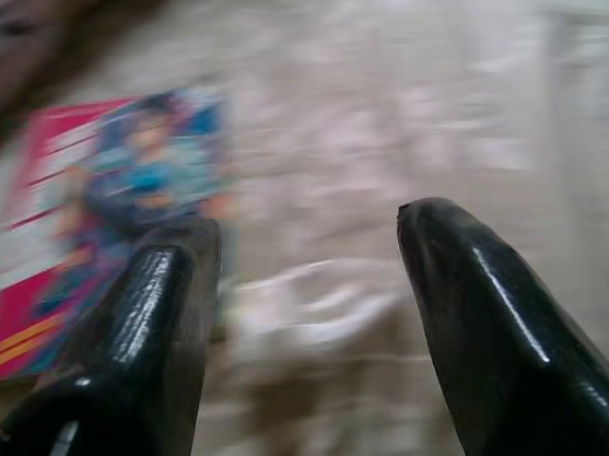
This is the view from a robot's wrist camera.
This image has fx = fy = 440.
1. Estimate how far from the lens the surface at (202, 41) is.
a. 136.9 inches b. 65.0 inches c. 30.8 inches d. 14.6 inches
d
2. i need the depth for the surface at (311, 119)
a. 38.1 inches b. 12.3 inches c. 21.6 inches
b
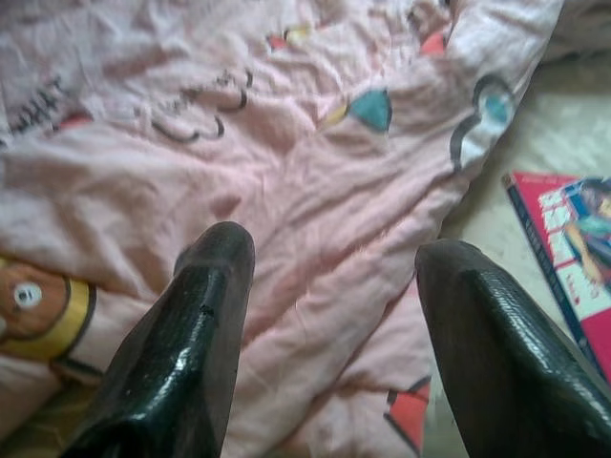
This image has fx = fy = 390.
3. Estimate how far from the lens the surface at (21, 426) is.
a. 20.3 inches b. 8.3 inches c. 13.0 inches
b
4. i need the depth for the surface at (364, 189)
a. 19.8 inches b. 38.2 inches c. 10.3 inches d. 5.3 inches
c
